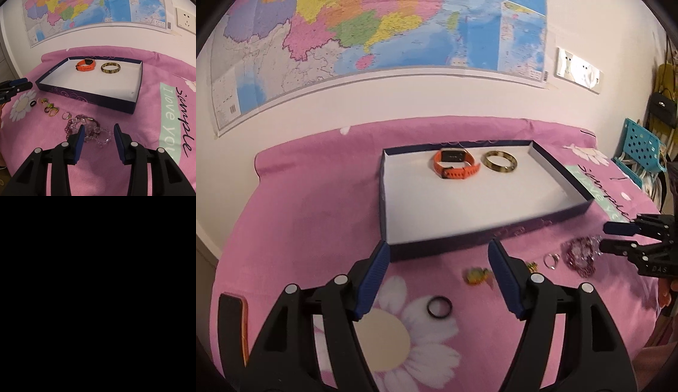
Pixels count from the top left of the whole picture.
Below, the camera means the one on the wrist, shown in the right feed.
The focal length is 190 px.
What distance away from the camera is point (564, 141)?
0.455 m

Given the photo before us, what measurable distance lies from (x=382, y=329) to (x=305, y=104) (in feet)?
1.373

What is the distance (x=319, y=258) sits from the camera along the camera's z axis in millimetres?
168

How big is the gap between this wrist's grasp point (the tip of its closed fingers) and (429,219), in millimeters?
89

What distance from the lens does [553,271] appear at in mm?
164

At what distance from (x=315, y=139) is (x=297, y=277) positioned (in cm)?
29.7

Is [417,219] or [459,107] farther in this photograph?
[459,107]

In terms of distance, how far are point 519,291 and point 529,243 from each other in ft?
0.476

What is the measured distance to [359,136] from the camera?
0.342 meters

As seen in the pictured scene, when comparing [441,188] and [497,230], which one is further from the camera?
[441,188]

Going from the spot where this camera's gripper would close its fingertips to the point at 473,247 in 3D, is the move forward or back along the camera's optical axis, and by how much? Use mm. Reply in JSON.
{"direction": "forward", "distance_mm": 60}

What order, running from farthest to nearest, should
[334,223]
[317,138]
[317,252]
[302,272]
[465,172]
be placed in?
[317,138] > [465,172] > [334,223] > [317,252] > [302,272]

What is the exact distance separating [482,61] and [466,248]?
0.365m

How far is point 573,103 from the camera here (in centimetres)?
40.5

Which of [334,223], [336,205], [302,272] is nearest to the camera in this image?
[302,272]

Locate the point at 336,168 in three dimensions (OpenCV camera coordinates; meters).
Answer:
(-0.191, -0.049, 0.304)

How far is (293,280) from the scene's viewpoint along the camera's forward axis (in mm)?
140

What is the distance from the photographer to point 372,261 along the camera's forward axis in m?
0.088

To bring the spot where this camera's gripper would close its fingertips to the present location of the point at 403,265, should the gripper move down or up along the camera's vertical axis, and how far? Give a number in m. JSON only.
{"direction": "down", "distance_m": 0.035}

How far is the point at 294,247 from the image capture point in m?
0.171

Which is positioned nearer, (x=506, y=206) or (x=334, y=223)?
(x=334, y=223)

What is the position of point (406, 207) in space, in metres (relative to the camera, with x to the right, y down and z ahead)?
(-0.041, 0.017, 0.229)

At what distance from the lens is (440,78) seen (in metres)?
0.325

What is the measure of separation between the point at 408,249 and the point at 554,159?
11.68 inches

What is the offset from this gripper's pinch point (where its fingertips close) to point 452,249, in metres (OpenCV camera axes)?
(0.014, 0.020, 0.050)

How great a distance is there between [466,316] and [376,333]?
8.0 centimetres

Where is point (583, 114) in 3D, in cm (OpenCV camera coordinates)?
(48.5, -26.7, 43.5)
